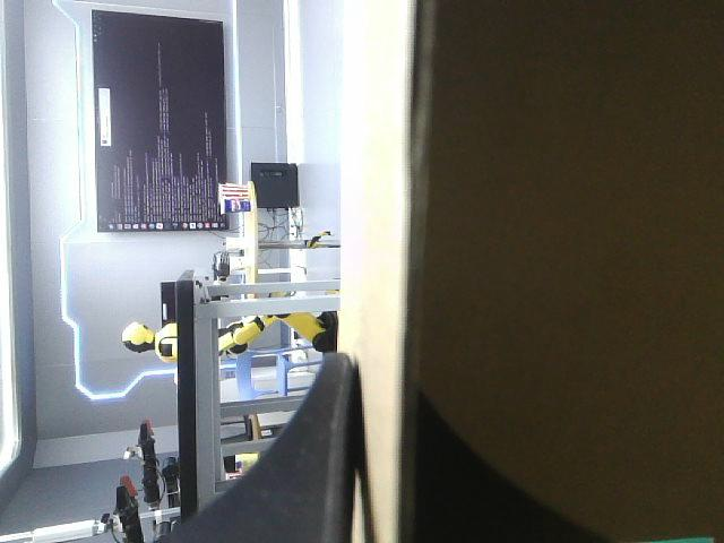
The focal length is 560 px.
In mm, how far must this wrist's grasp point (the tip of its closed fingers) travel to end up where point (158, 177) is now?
4287

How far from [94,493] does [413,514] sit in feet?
14.76

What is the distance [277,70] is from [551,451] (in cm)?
445.7

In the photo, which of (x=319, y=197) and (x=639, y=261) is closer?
(x=639, y=261)

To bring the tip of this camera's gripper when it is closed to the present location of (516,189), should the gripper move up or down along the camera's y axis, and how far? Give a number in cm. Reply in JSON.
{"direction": "up", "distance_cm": 3.9}

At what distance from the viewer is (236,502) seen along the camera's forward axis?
0.219 feet

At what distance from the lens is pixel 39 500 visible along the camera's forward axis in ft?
12.39

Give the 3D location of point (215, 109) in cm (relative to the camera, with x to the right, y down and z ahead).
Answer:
(-105.5, -100.2, 417.6)

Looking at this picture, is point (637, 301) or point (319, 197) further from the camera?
point (319, 197)

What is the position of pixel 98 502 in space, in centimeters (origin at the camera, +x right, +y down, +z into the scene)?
(-171.8, 172.7, 376.0)

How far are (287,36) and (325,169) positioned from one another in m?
1.15

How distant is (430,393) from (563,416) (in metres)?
0.02

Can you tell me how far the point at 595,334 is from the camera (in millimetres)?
83

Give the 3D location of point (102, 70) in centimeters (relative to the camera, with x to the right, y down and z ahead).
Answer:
(-178.7, -121.5, 395.9)

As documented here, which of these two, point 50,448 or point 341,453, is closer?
point 341,453

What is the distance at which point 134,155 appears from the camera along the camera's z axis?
13.328ft

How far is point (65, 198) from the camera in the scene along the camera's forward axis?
3.99 metres

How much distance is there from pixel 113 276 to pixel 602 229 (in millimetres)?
4436

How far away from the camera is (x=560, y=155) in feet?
0.26

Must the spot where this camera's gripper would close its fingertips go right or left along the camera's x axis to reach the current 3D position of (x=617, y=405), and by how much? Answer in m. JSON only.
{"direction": "right", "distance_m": 0.037}

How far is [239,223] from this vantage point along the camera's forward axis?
4.31m

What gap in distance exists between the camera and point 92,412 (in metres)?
4.17

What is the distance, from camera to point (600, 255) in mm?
80

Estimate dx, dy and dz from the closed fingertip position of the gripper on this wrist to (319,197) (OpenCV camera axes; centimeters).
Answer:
(-27.3, -36.4, 388.0)
